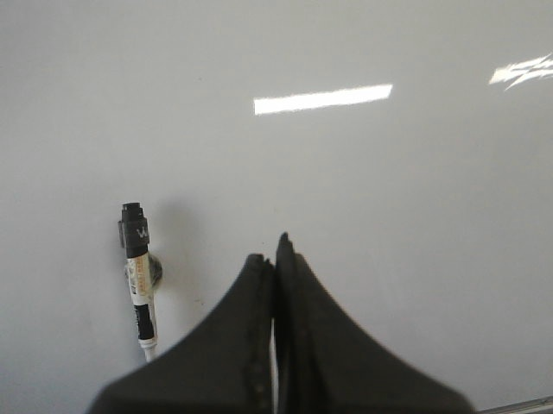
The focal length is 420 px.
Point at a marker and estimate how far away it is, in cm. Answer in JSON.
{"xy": [133, 233], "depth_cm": 32.7}
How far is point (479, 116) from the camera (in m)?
0.37
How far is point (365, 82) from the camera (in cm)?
36.0
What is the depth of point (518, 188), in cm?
38.0
